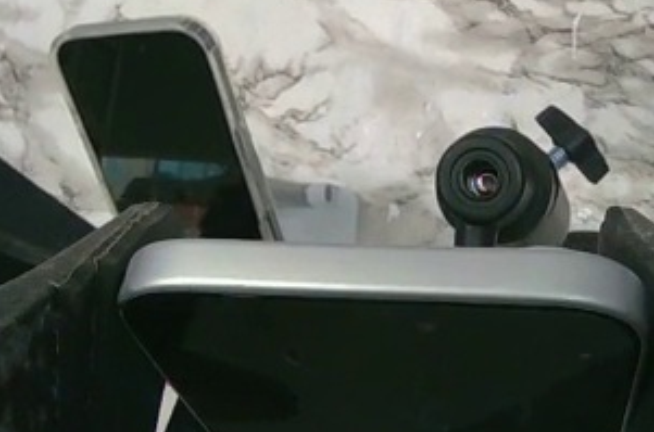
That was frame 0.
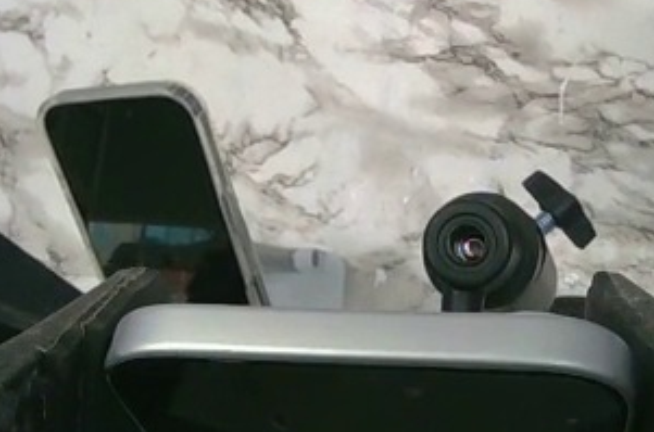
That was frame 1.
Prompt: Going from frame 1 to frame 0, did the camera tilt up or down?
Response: Down

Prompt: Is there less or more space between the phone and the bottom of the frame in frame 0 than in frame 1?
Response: More

